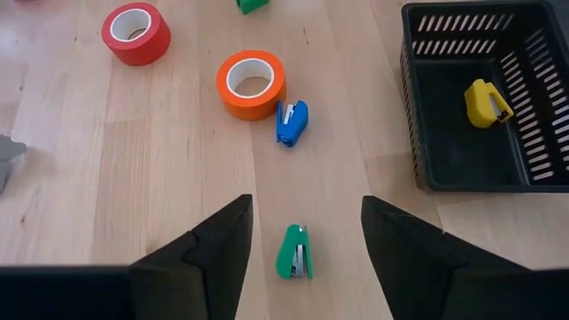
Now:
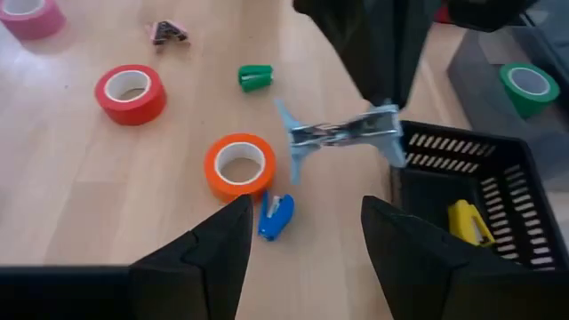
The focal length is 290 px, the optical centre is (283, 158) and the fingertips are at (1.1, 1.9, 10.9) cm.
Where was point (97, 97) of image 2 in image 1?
[105, 40]
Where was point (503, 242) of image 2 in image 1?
[523, 113]
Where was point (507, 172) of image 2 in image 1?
[528, 41]
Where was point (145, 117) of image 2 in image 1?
[153, 55]
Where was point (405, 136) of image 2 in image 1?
[413, 22]
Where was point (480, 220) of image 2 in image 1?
[498, 96]
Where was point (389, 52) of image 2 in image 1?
out of view
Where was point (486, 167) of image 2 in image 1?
[505, 42]
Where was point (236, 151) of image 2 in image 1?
[245, 68]
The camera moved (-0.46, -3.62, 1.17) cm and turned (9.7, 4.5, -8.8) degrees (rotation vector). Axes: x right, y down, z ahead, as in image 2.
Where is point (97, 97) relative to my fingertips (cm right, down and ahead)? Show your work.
Same point in image 1: (105, 40)
Lens distortion: small
Without the rotation = (105, 40) rotated by (-9.7, -4.5, 8.8) degrees = (101, 63)
Parallax in y = 63 - 97 = -34 px
Pixels from centre = 63 - 158 = -95 px
Depth = (focal length × move down - pixels from centre × move ahead) / parallax = (290 × (-3.62) - (-95) × 1.17) / (-34) = (-1049.8 - (-111.15)) / (-34) = -938.65 / (-34) = 27.6 cm
Right of the camera ≈ -18.0 cm
Down from the camera ≈ -5.9 cm
From the fingertips = (right, down, depth) - fingertips = (-18.0, -5.9, 27.6) - (1.1, 1.9, 10.9) = (-19.1, -7.8, 16.7) cm
Is that point where the fingertips would close? no
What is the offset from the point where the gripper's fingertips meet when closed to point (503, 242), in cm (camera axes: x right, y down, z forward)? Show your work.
Same point in image 1: (523, 113)
Lens distortion: small
Without the rotation = (523, 113) rotated by (-9.7, -4.5, 8.8) degrees = (487, 197)
Parallax in y = 197 - 242 = -45 px
Pixels from centre = 197 - 158 = 39 px
Depth = (focal length × move down - pixels from centre × move ahead) / parallax = (290 × (-3.62) - 39 × 1.17) / (-45) = (-1049.8 - 45.63) / (-45) = -1095.43 / (-45) = 24.3 cm
Right of the camera ≈ 18.7 cm
Down from the camera ≈ 7.1 cm
From the fingertips = (right, down, depth) - fingertips = (18.7, 7.1, 24.3) - (1.1, 1.9, 10.9) = (17.6, 5.2, 13.4) cm
Is that point where the fingertips would close? no
